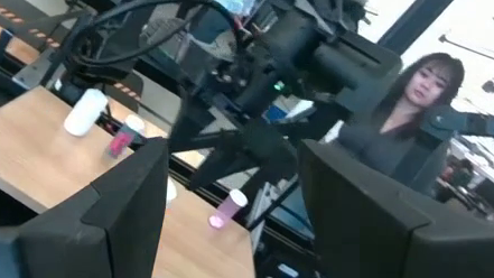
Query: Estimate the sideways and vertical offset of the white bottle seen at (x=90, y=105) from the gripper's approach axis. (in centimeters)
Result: 15.9 centimeters to the left, 12.8 centimeters down.
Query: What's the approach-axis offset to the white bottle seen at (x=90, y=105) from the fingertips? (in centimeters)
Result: 34.8 centimeters.
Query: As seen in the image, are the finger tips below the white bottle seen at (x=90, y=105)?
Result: Yes.
